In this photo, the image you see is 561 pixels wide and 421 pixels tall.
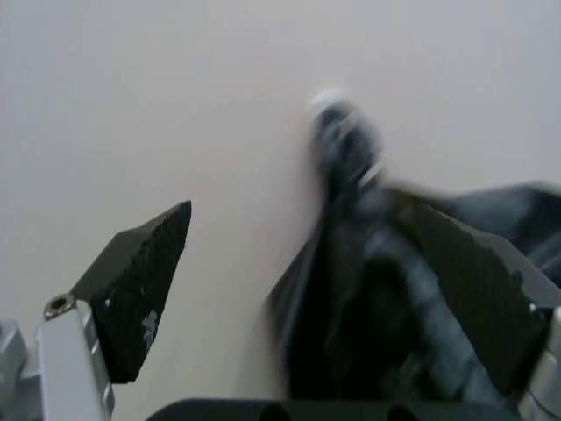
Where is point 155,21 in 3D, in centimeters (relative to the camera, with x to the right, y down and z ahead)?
(-12.9, -14.9, 29.5)

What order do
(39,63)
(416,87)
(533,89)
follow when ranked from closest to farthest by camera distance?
1. (39,63)
2. (416,87)
3. (533,89)

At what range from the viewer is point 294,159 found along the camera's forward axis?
1.235 feet

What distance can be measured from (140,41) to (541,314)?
33.6cm

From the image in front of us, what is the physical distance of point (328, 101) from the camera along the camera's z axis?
1.307ft

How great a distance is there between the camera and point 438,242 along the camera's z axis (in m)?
0.108

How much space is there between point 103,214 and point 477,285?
1.003 feet

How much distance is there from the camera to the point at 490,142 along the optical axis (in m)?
0.581

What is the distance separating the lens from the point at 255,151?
35.2 cm

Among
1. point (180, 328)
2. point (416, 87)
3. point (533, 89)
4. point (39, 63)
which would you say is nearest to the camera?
point (39, 63)

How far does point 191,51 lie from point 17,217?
0.662ft

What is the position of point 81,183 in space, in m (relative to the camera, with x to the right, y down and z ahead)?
(-0.191, -0.021, 0.272)

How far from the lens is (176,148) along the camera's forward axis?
0.310m

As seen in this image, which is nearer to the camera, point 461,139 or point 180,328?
point 180,328

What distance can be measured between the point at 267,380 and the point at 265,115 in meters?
0.255

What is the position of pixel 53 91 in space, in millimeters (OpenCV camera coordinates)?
(-208, -83, 259)

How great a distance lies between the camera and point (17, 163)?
251mm

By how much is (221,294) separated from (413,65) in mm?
410

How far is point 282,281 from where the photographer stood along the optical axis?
356 millimetres

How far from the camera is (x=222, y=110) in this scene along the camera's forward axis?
0.331m

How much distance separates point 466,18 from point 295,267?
0.494 m

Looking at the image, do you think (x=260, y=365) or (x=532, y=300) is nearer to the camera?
(x=532, y=300)

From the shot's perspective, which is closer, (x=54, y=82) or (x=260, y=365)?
(x=54, y=82)
